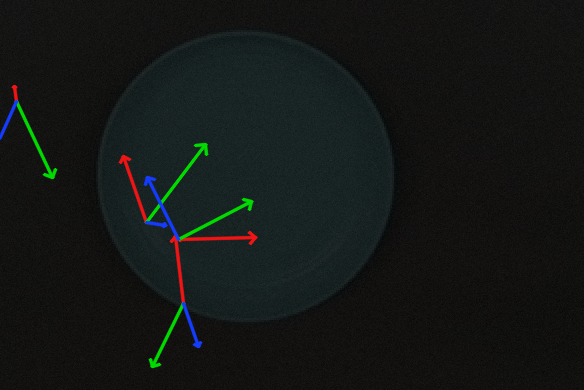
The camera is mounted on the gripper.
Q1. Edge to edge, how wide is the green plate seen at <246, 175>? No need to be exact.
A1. roughly 200 millimetres

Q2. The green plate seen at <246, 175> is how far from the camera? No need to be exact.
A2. The camera is 568 millimetres from the green plate seen at <246, 175>.

